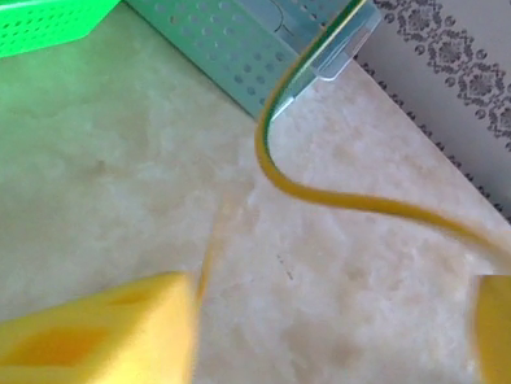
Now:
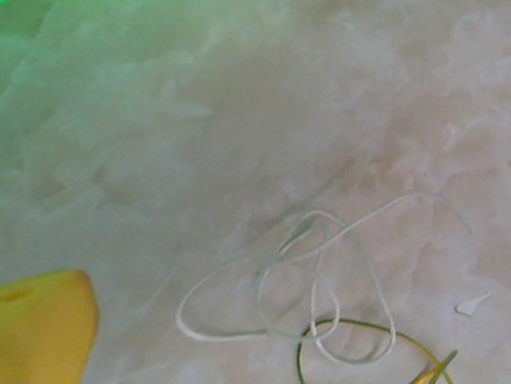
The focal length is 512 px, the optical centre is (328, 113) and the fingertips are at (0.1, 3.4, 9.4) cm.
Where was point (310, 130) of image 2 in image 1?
[74, 260]
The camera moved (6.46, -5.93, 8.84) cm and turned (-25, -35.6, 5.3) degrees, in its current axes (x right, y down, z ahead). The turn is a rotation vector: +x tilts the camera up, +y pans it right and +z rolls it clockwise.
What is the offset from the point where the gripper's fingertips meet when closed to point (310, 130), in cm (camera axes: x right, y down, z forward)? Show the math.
Same point in image 1: (74, 260)
Lens distortion: small
With the camera's turn undone = (74, 260) rotated by (25, 35.6, -5.3) degrees = (420, 28)
Disparity in x = 420 - 310 = 110 px
Pixels from centre = 420 - 328 = 92 px
Depth = (focal length × move right - pixels from centre × move ahead) / disparity = (512 × 6.46 - 92 × 8.84) / 110 = (3307.52 - 813.28) / 110 = 2494.24 / 110 = 22.7 cm
Right of the camera = (x - centre x) × depth / focal length = (310 - 328) × 22.7 / 512 = -0.8 cm
Down from the camera = (y - centre y) × depth / focal length = (130 - 113) × 22.7 / 512 = 0.8 cm
Offset = (right, down, depth) - fingertips = (-0.8, 0.8, 22.7) - (0.1, 3.4, 9.4) = (-0.9, -2.6, 13.3) cm
If I closed now, would that point be between the fingertips? no
